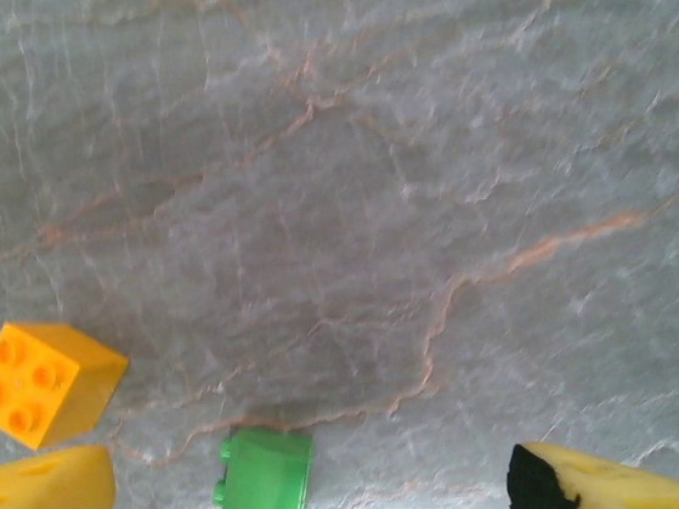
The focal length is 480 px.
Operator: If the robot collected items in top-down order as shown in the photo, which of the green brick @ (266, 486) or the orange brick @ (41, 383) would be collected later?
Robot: the green brick
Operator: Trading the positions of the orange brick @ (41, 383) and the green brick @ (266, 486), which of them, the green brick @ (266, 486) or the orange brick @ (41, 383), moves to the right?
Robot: the orange brick
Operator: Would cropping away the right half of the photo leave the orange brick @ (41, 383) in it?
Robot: yes
